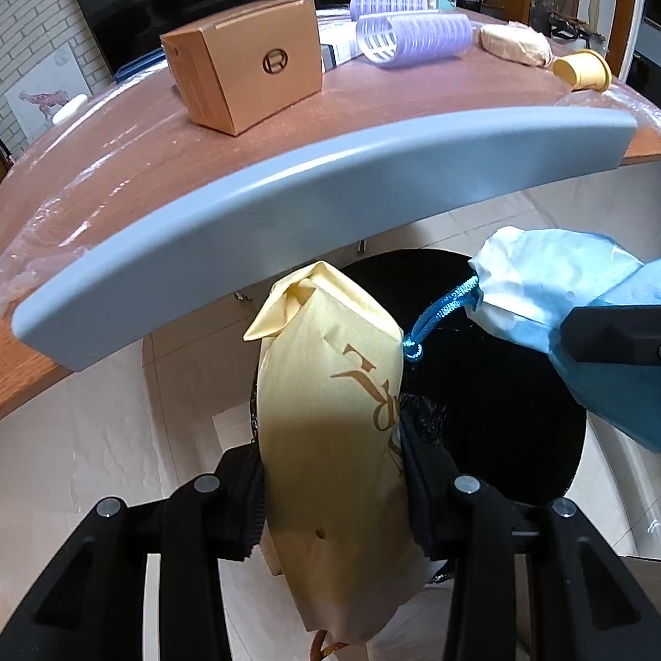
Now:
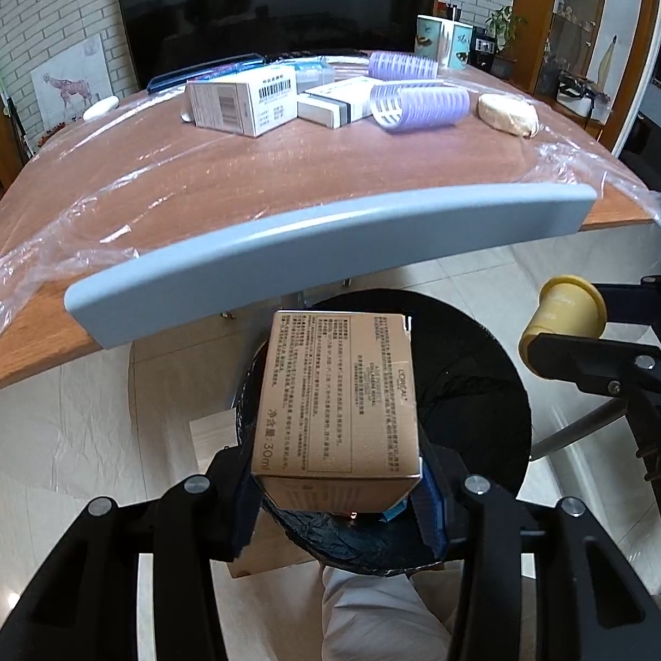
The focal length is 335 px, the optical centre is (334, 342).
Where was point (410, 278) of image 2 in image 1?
[427, 236]
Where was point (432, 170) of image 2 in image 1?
[445, 101]
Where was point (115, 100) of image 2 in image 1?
[84, 97]
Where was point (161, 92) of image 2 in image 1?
[128, 78]
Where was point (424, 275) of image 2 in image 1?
[440, 231]
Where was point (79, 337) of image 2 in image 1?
[45, 364]
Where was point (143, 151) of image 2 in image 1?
[108, 138]
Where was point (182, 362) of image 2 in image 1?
[202, 353]
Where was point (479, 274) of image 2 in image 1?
[495, 226]
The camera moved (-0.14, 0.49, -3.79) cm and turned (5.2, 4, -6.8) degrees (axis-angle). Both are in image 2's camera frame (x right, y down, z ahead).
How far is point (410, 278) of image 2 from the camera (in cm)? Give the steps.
Same point in image 1: (427, 236)
Lens distortion: too large to triangulate
Depth: about 118.2 cm
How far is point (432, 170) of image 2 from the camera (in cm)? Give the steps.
Same point in image 1: (445, 101)
Lens distortion: too large to triangulate
Depth: about 17.9 cm
